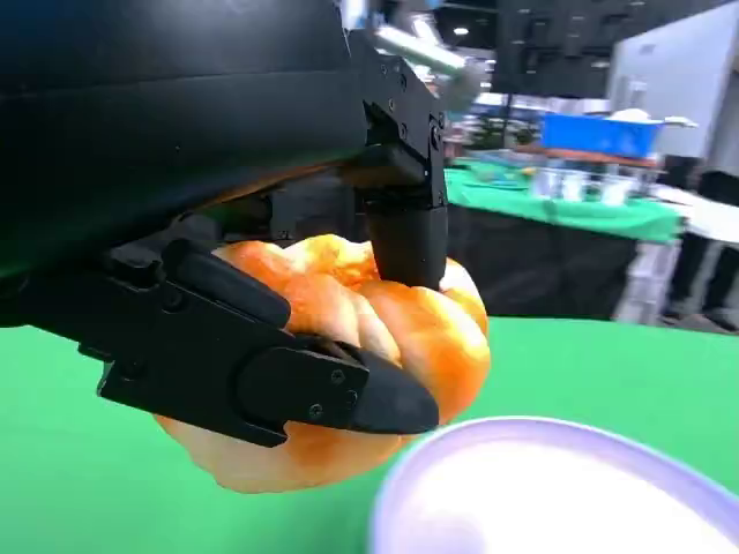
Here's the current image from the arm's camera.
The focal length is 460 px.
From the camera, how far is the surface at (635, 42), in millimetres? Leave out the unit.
1486

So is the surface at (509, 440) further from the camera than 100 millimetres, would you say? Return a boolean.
True

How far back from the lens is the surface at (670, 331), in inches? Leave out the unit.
20.3

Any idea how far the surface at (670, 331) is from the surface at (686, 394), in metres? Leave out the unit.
0.157

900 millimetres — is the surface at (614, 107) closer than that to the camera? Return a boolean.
False

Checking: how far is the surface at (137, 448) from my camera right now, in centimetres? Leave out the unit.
26.7

